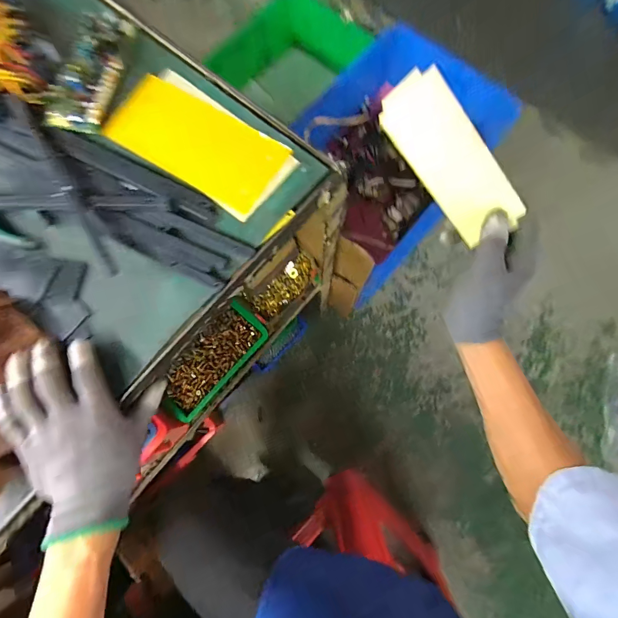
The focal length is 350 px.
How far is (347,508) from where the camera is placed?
31.24 inches

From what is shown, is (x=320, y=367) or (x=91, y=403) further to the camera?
(x=320, y=367)

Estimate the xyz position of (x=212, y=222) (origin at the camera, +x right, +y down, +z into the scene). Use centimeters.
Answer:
(-11.1, -10.0, 40.0)

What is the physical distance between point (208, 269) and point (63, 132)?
25.6 centimetres

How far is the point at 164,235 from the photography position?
0.396 m

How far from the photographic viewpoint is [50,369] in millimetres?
327

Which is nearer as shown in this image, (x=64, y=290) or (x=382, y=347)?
(x=64, y=290)

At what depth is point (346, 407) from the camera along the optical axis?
1079 mm

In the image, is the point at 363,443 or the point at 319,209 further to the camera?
the point at 363,443

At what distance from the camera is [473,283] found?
0.379 m

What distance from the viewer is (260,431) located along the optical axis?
1066 mm

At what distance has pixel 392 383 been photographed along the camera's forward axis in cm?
110.2

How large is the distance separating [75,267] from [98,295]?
4.2 centimetres

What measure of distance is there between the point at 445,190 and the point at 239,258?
0.231m

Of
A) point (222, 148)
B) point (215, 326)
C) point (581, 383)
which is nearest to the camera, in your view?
point (222, 148)

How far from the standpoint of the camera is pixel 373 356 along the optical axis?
1.117 m

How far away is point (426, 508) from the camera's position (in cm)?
103.1

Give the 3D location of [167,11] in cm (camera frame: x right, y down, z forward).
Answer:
(-52.4, -110.1, 128.7)

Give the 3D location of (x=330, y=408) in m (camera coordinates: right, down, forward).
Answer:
(0.067, 0.308, 1.080)

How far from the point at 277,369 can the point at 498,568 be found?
825 mm

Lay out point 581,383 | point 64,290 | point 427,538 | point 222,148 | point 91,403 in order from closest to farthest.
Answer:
point 91,403 → point 64,290 → point 222,148 → point 427,538 → point 581,383

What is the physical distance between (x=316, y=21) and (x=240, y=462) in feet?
5.015

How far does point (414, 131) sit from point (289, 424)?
0.910 metres
